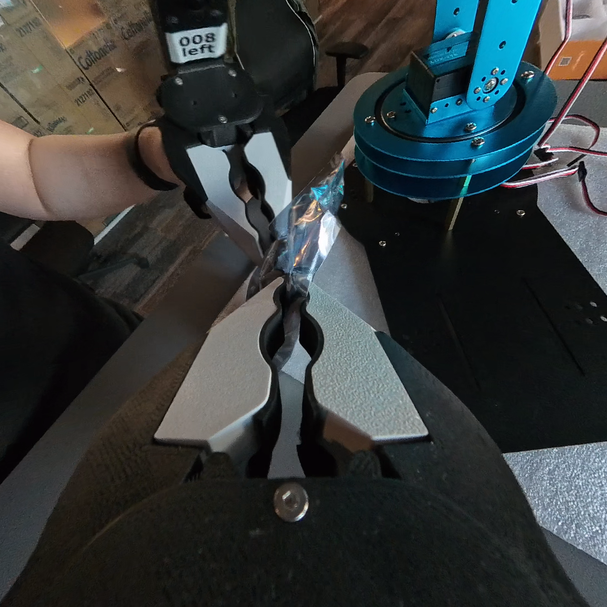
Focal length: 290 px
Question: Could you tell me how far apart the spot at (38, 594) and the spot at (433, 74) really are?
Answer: 24.1 cm.

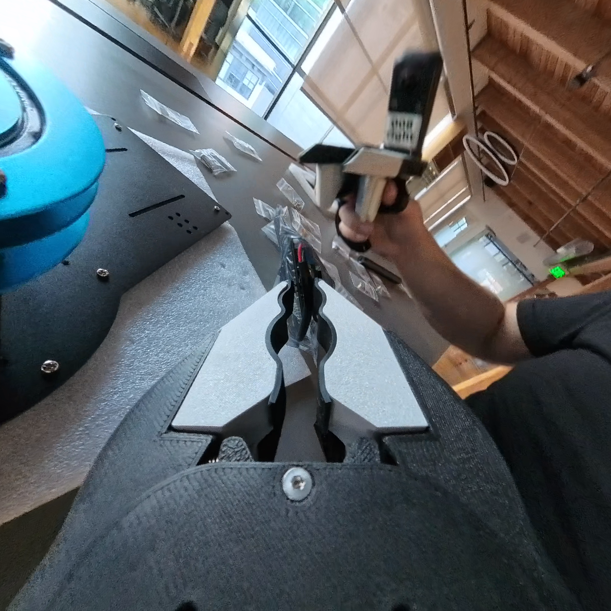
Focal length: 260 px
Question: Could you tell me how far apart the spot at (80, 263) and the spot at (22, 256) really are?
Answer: 6.2 cm.

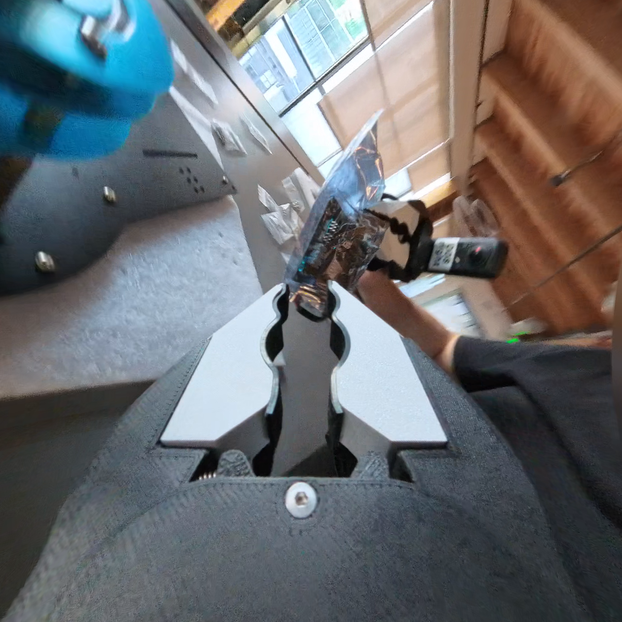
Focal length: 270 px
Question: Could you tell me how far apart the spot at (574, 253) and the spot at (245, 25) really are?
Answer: 513.9 cm.

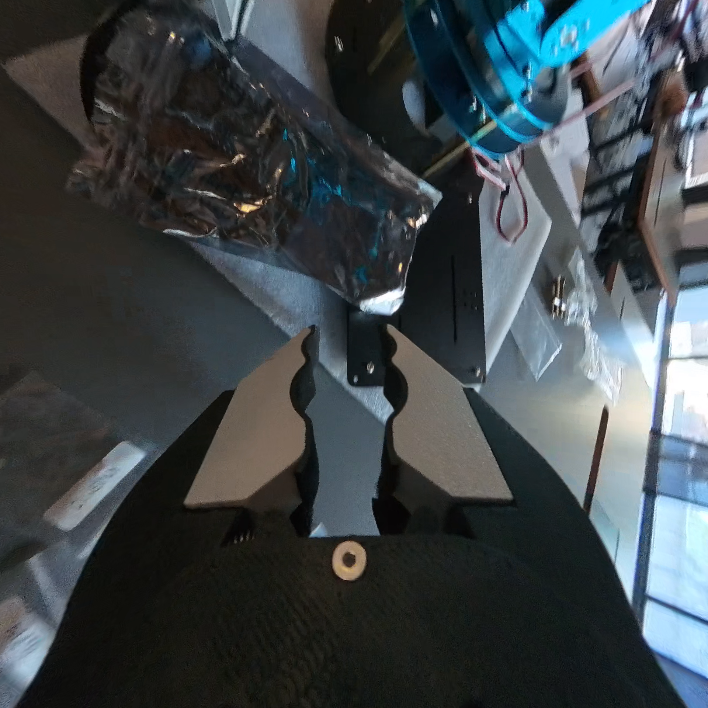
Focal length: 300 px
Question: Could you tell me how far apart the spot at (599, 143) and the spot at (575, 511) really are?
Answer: 544.3 cm.

